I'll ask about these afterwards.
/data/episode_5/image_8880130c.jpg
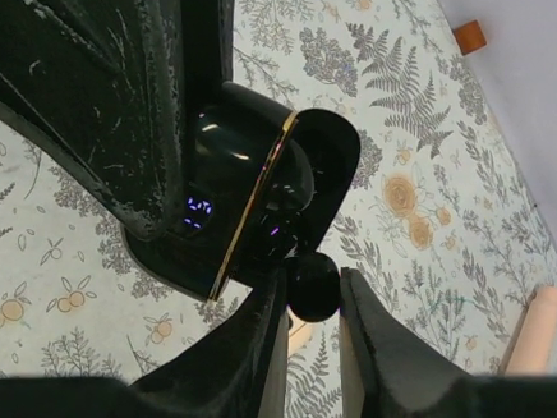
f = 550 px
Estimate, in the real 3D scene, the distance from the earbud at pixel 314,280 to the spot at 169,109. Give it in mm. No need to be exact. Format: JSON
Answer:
{"estimate_mm": 59}
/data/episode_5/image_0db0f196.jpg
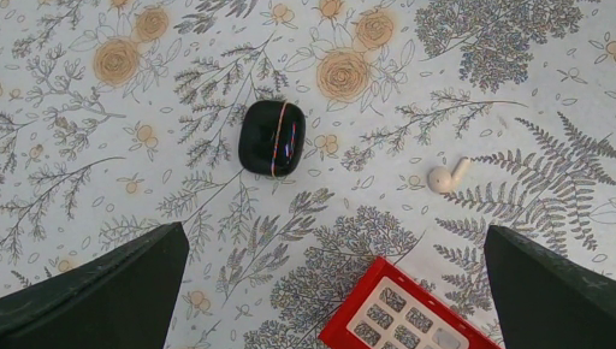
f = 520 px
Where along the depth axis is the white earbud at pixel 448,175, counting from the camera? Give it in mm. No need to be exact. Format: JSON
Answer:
{"estimate_mm": 340}
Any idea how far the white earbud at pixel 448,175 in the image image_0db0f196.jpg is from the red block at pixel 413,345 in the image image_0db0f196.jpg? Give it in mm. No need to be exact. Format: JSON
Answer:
{"estimate_mm": 115}
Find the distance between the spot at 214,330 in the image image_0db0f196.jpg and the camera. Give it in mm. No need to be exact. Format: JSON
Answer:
{"estimate_mm": 368}
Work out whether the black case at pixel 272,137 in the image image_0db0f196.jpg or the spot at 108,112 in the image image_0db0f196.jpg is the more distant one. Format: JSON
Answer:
{"estimate": "spot at 108,112 in the image image_0db0f196.jpg"}
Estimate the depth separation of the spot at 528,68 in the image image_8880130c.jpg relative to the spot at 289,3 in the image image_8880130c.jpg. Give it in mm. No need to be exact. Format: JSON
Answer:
{"estimate_mm": 85}
